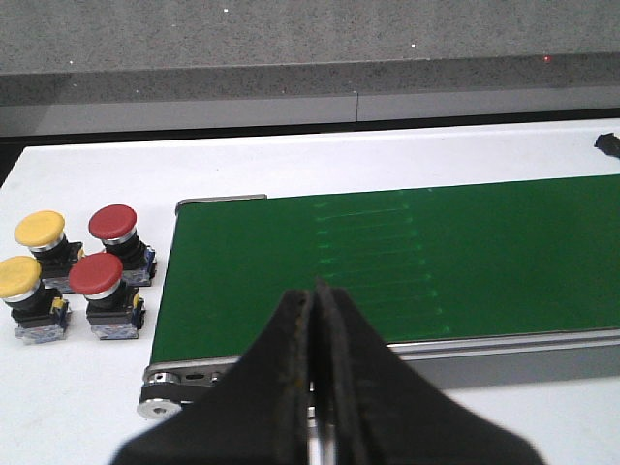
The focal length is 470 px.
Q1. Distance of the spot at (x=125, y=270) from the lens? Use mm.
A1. 418 millimeters.

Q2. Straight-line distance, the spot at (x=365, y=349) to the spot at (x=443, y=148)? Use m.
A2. 0.516 meters.

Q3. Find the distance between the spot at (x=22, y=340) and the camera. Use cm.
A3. 39.9 centimeters.

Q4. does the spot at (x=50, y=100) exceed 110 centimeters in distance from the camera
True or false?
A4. False.

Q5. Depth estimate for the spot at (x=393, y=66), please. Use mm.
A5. 535 millimeters.

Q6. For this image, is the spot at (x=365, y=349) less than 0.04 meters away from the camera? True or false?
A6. False.

